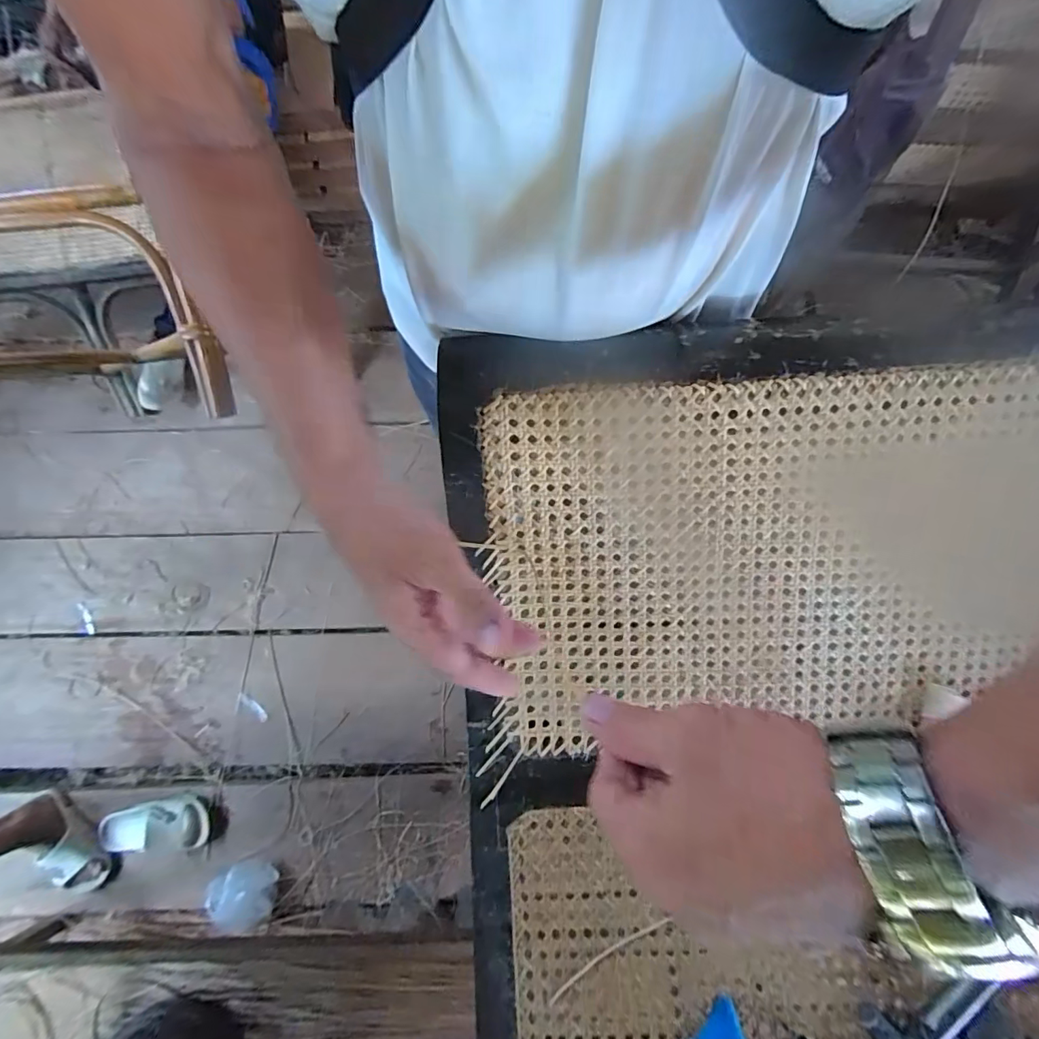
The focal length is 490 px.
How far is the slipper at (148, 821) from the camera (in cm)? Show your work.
Opposite edges: (98, 832), (210, 821)
True size across the line of sight: about 25.0 cm
Apparent size = sqrt((210 - 98)^2 + (832 - 821)^2) = 113 px
Depth = focal length * true size / apparent size = 490 * 25.0 / 113 = 108.4 cm
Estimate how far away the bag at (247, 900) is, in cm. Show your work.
Opposite edges: (245, 859), (245, 933)
True size across the line of sight: about 15.7 cm
Apparent size = 933 - 859 = 74 px
Depth = focal length * true size / apparent size = 490 * 15.7 / 74 = 104.0 cm
